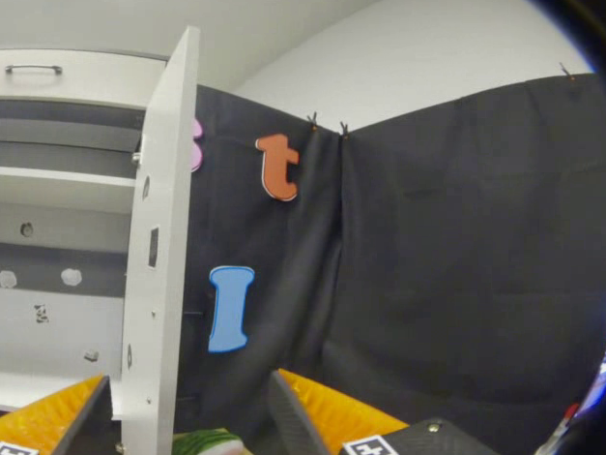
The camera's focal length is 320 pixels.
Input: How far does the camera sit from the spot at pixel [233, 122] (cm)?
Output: around 103.3 cm
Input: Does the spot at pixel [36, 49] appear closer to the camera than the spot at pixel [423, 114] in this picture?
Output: yes
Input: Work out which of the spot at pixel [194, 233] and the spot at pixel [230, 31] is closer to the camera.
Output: the spot at pixel [194, 233]
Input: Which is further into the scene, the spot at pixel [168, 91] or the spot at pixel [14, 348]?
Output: the spot at pixel [14, 348]
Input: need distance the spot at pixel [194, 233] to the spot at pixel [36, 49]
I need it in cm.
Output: around 71.0 cm
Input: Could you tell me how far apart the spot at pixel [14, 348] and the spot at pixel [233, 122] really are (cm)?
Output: around 105.2 cm
